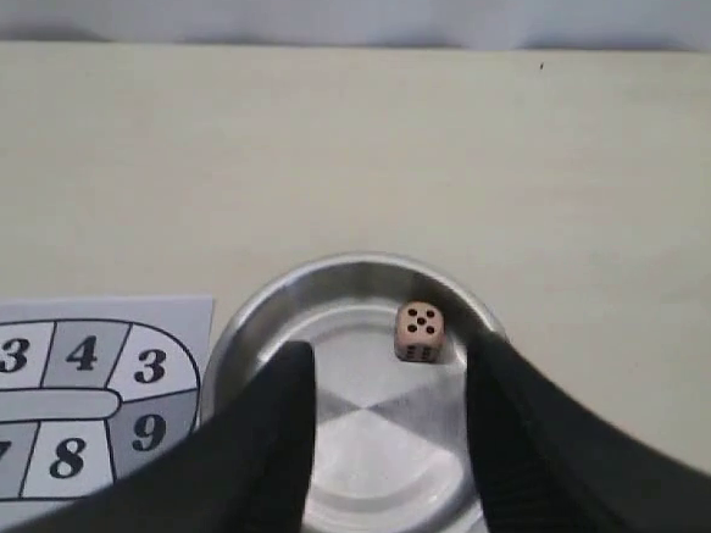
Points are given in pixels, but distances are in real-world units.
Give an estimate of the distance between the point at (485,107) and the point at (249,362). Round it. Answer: Just about 12 inches.
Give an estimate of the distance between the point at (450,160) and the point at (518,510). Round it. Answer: Just about 17 inches.
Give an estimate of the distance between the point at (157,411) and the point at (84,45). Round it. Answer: Just about 15 inches.
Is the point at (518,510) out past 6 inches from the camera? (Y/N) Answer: N
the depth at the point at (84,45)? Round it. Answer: Around 23 inches.
